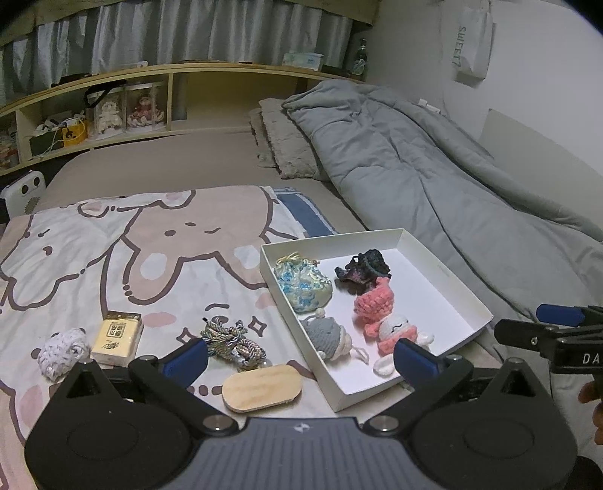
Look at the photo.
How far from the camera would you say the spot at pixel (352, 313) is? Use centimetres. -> Around 42.2 cm
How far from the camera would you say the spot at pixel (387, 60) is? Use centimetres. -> Around 109.1 cm
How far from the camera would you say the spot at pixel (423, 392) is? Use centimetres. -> Around 7.3 cm
